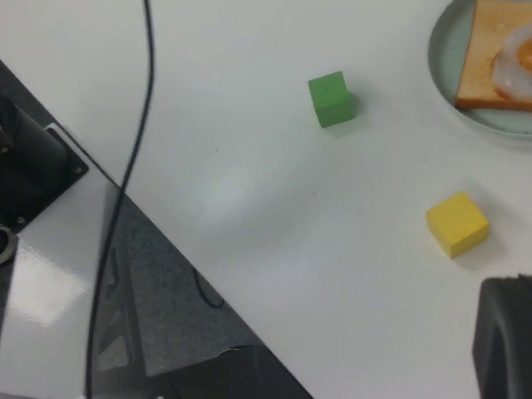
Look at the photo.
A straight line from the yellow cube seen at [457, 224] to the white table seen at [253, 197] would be 196 millimeters long.
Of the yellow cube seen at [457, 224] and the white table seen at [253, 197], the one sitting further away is the white table.
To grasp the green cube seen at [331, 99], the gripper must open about 37 millimeters.
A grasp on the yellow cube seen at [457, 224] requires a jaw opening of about 43 millimeters.
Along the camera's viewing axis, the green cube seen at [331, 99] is 529 millimeters out.
